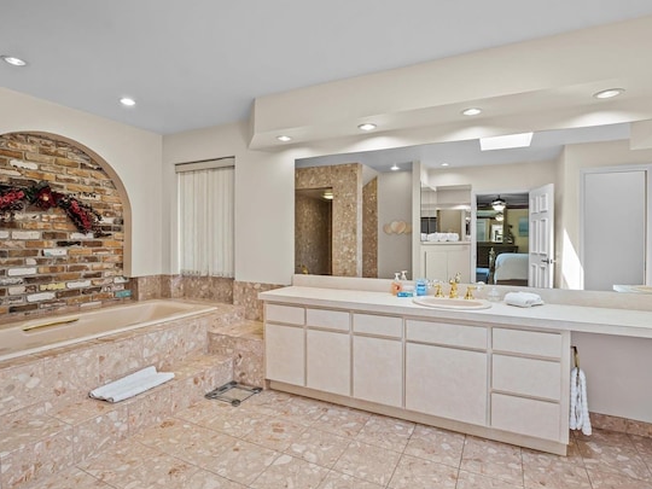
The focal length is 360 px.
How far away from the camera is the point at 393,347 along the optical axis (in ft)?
8.59

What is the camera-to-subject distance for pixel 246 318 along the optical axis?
393 centimetres

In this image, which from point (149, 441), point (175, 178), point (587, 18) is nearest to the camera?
point (587, 18)

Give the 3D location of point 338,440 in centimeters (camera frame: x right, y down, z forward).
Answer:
(9, 130, 240)

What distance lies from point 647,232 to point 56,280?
485 centimetres

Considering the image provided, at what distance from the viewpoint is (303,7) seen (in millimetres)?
1958

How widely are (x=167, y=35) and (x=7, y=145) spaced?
2.04 metres

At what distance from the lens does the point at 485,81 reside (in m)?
2.33

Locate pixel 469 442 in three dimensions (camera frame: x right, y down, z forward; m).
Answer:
(0.94, 1.30, 2.37)

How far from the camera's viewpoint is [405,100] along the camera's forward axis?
256 cm

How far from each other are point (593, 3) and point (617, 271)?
5.42 feet

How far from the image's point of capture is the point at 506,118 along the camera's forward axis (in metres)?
2.70

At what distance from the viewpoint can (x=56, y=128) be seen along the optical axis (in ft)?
11.1

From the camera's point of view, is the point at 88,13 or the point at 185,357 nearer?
the point at 88,13

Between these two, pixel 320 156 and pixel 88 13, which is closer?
pixel 88 13

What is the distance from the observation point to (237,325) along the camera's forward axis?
3.73m

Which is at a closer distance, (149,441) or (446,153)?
(149,441)

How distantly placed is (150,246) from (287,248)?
1836 millimetres

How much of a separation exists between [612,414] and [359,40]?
3.03m

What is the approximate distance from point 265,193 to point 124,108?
1.53 meters

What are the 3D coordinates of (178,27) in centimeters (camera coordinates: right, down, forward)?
(-87, -127, 215)

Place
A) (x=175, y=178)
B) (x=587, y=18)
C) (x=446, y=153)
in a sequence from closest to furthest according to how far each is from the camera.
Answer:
(x=587, y=18), (x=446, y=153), (x=175, y=178)

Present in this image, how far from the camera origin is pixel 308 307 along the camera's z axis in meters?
2.94
